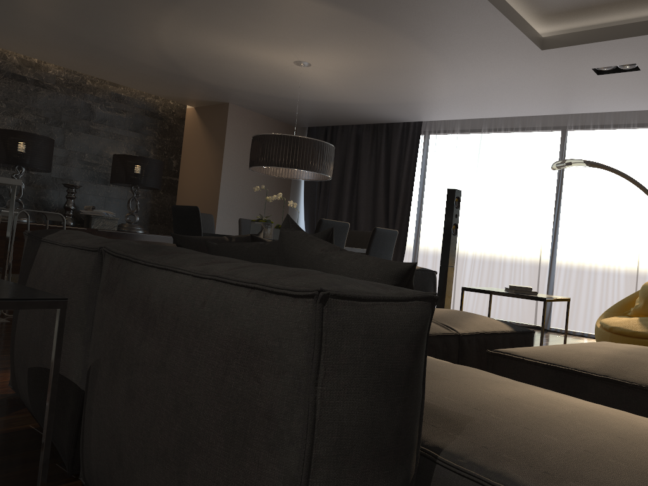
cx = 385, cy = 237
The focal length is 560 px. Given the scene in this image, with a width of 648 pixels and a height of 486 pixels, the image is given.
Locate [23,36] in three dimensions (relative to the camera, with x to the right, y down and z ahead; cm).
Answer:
(-354, -197, 545)

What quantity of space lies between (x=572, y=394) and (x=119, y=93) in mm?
6963

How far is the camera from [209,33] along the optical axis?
191 inches

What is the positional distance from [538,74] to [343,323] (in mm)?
4783

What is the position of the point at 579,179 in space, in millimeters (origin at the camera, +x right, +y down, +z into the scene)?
(2306, -687, 6590)

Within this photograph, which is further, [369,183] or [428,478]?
[369,183]

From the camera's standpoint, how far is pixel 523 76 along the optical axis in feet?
16.9

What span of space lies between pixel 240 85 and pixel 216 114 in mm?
1191

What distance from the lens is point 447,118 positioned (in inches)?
275

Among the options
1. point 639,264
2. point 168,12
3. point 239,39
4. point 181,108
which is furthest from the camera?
point 181,108

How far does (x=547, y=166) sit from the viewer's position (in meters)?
6.82

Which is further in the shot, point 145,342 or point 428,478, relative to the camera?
point 145,342

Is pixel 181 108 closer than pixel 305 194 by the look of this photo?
Yes

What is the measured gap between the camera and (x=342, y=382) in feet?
2.74

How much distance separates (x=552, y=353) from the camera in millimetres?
2241

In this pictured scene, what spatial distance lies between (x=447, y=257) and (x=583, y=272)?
3017mm

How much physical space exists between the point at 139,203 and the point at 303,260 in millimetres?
6808

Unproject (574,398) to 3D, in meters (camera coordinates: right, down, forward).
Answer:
(0.50, 0.43, 1.48)

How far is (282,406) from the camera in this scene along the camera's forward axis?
85 cm

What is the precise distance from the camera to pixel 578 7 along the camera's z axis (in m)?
4.12

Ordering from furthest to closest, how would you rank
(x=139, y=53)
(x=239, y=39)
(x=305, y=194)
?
(x=305, y=194), (x=139, y=53), (x=239, y=39)

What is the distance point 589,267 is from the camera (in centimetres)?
652

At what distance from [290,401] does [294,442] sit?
0.20 feet
